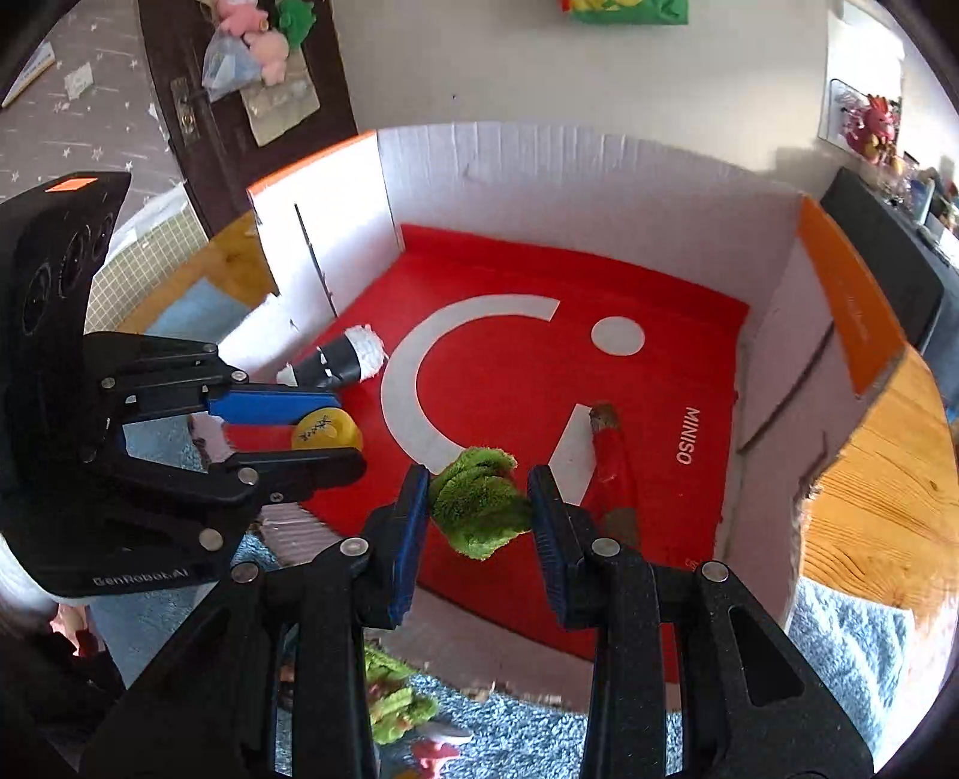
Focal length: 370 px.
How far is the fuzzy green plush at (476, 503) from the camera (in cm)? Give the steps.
Physical span ≈ 2.8 cm
Endpoints: (439, 529), (512, 479)
Span in pixels = sqrt((512 - 439)^2 + (529 - 479)^2) = 88 px
Depth = focal length * physical span / span in pixels = 370 * 2.8 / 88 = 11.8 cm
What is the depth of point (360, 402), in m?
0.20
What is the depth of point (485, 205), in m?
0.23
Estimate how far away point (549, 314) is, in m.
0.23
